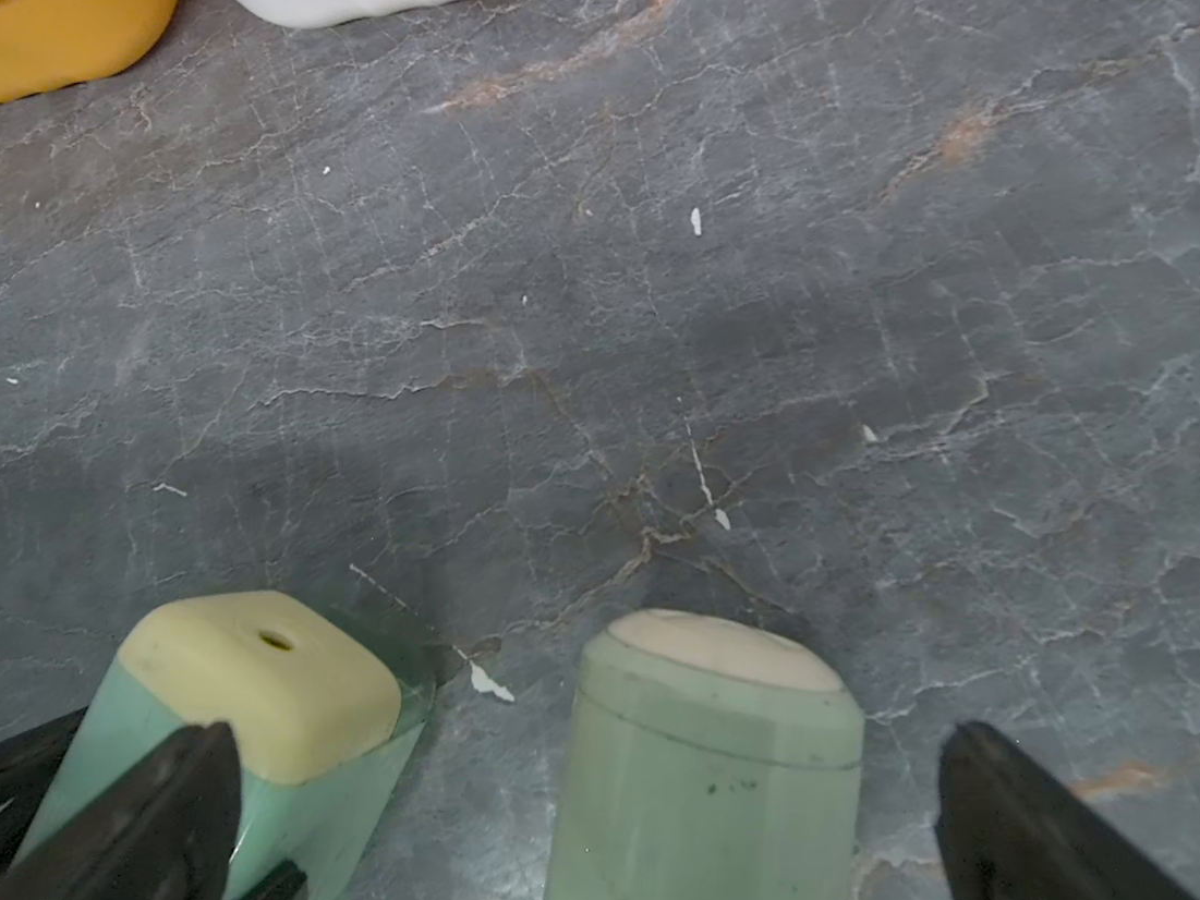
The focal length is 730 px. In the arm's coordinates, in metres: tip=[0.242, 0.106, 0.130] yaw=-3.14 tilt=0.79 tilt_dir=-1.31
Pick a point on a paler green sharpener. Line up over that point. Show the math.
Paler green sharpener: pixel (691, 825)
Where the gripper would land: (636, 715)
Error right in the image ≈ 0.010 m
Error up in the image ≈ -0.015 m
Image right, in the arm's axes = (cos(yaw), sin(yaw)) = (cos(-3.14), sin(-3.14)) = (-1.000, -0.002)
Image up, in the arm's axes = (-sin(yaw), cos(yaw)) = (0.002, -1.000)
Move = error right · image right + error up · image up = 0.010 · (-1.000, -0.002) + (-0.015) · (0.002, -1.000) = (-0.010, 0.015) m
New position = tip + move = (0.242, 0.106) + (-0.010, 0.015) = (0.232, 0.121) m
Distance to move = √((-0.010)² + 0.015²) = 0.018 m
Lined up to begin with (within 0.02 m)? 0.018 < 0.02, so yes
